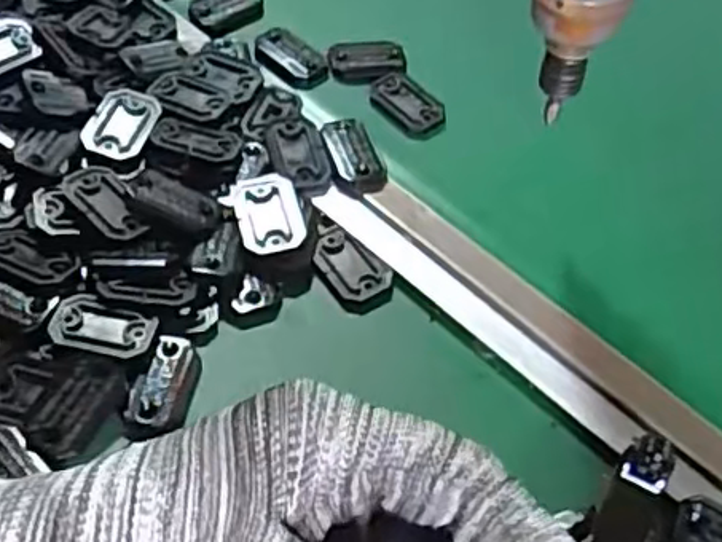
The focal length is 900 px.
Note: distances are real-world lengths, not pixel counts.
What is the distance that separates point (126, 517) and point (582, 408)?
24.4 centimetres

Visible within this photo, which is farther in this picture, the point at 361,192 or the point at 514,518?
the point at 361,192

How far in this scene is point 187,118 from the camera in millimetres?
438

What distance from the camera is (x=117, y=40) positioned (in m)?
0.464

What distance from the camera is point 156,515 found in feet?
0.622

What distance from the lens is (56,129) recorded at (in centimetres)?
42.4

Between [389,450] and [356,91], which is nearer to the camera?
[389,450]

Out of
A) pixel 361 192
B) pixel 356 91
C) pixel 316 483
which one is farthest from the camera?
pixel 356 91

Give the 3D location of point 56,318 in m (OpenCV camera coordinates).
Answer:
(-0.128, 0.020, 0.377)

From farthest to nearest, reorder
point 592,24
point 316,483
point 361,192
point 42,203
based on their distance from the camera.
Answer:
point 361,192 → point 42,203 → point 592,24 → point 316,483

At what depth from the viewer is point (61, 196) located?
0.399 metres

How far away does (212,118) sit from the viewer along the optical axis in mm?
441

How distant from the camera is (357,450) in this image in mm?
204

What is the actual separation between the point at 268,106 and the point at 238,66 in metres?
0.028

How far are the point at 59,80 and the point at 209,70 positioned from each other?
0.243ft

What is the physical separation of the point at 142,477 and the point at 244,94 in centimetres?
29.1

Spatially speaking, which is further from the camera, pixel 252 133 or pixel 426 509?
pixel 252 133

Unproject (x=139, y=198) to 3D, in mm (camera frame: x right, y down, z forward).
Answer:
(-100, -33, 405)

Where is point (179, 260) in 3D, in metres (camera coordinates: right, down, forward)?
(-0.080, -0.005, 0.396)

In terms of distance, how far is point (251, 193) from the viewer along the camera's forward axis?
42.2 cm

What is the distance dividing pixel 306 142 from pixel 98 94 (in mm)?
105

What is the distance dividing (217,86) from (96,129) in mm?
67

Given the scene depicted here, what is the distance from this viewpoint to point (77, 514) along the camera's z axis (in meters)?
0.192
